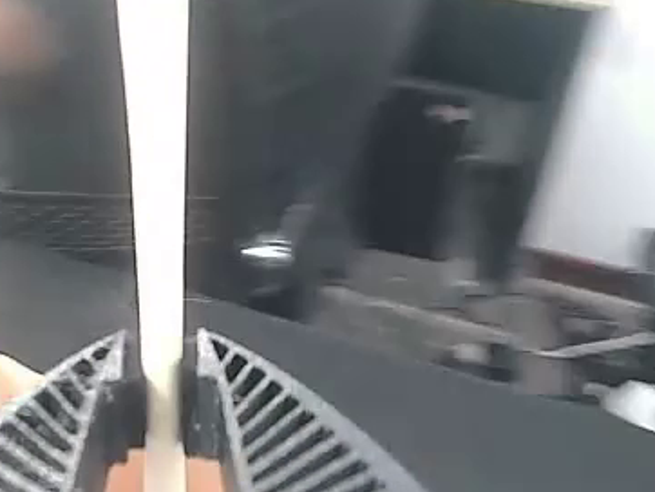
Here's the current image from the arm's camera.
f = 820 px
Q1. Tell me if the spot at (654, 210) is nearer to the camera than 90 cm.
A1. No.

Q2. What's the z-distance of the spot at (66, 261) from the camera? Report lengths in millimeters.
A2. Close to 569 mm.

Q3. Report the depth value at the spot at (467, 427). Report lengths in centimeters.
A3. That's 51 cm.

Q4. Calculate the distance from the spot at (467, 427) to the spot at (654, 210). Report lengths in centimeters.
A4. Estimated: 122 cm.

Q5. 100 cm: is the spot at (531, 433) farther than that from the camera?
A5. No.

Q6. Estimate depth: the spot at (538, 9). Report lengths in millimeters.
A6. The depth is 1266 mm.

